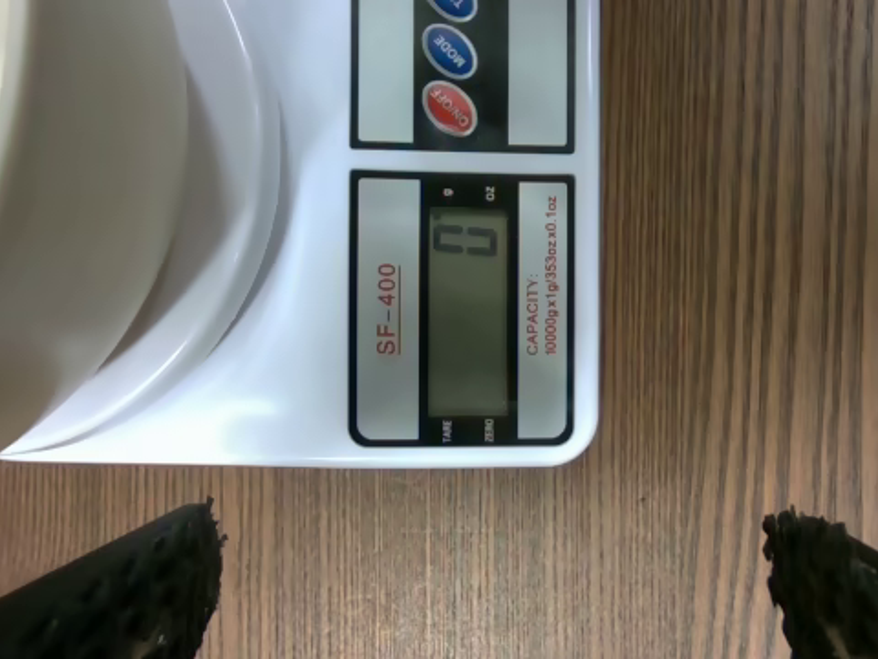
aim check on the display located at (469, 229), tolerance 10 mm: No.
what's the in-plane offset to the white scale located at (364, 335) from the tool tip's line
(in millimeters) 35 mm left and 7 mm up.
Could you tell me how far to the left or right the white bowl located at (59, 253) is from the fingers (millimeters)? 60 mm left.
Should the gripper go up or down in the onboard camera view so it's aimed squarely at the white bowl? Up.
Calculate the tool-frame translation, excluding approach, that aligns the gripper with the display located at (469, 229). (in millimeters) 10 mm left and 30 mm up.
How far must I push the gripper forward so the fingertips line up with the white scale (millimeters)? 60 mm.
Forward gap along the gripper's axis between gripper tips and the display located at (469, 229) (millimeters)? 73 mm.
